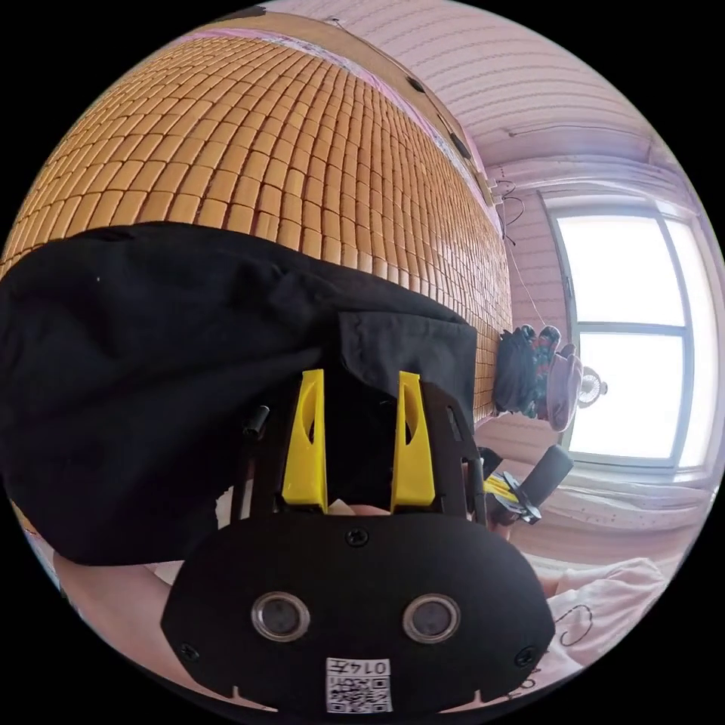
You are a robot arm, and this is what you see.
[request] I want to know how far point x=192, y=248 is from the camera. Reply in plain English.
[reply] Depth: 80 millimeters.
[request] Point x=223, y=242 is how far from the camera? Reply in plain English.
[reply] 95 millimeters.
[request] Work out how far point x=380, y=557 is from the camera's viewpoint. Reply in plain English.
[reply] It's roughly 40 millimeters from the lens.
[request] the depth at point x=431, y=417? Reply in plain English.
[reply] It's 89 millimeters away.
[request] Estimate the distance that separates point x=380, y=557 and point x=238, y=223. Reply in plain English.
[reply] They're about 205 millimeters apart.
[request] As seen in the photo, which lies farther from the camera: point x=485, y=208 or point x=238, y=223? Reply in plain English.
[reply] I think point x=485, y=208.
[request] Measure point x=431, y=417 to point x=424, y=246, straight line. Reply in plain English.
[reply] Looks like 312 millimeters.
